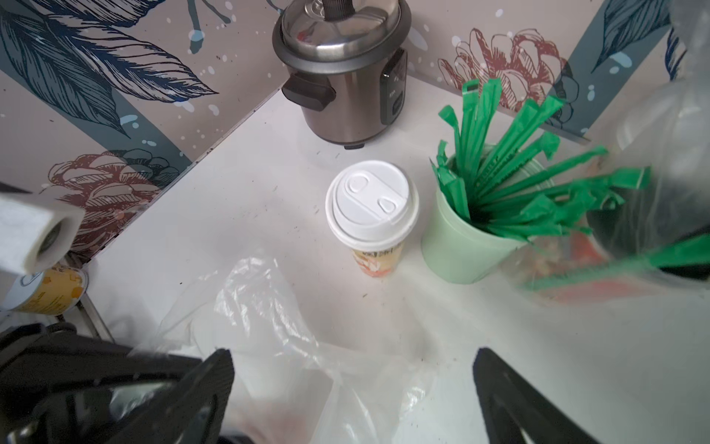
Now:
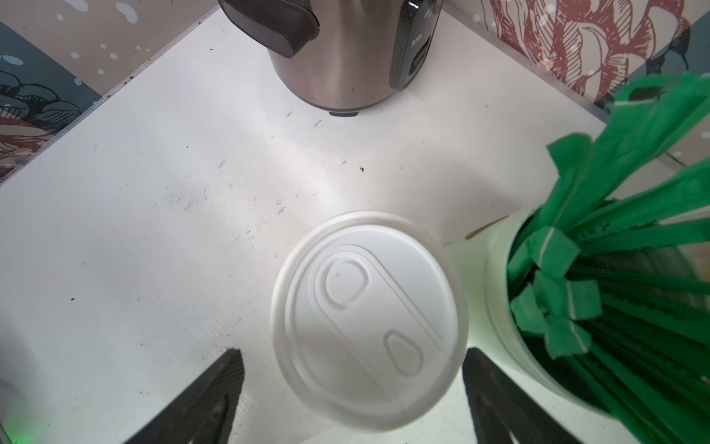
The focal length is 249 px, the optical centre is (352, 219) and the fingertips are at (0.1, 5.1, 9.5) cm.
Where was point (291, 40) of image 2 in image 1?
[322, 101]
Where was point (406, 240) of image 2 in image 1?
[385, 164]
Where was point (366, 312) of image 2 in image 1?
[368, 192]
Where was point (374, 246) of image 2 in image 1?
[370, 168]
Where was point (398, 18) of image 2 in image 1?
[379, 83]
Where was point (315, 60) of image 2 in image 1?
[334, 114]
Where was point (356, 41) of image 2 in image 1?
[357, 99]
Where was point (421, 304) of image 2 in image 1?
[393, 186]
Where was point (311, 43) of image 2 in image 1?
[331, 103]
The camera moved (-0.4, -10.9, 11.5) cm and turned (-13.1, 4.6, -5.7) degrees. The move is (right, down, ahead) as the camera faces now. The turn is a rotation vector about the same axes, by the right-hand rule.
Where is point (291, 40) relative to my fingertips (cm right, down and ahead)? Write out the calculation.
Match in image 1: (322, 101)
Lens distortion: small, but non-square pixels can throw off triangulation
Estimated depth: about 19.0 cm
Right of the camera: about -4.7 cm
Down from the camera: about -12.7 cm
Offset = (right, down, depth) - fingertips = (-4.7, -12.7, 19.0) - (0.1, 5.1, 9.5) = (-4.8, -17.8, 9.5) cm
Between the fingers? no
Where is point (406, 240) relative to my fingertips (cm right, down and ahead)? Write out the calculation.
Match in image 1: (385, 164)
Lens distortion: small
Corrected for the turn = (385, 164) rotated by (13.1, -4.6, 5.7) degrees = (375, 104)
Disparity in y = 104 - 240 = -136 px
Pixels from centre = 104 - 219 = -115 px
Depth = (focal length * move down - pixels from centre * move ahead) / disparity = (249 * (-10.9) - (-115) * 11.5) / (-136) = (-2714.1 - (-1322.5)) / (-136) = -1391.6 / (-136) = 10.2 cm
Right of the camera = (x - centre x) * depth / focal length = (406 - 352) * 10.2 / 249 = 2.2 cm
Down from the camera = (y - centre y) * depth / focal length = (240 - 219) * 10.2 / 249 = 0.9 cm
Offset = (right, down, depth) - fingertips = (2.2, 0.9, 10.2) - (0.1, 5.1, 9.5) = (2.1, -4.2, 0.7) cm
Between the fingers? no
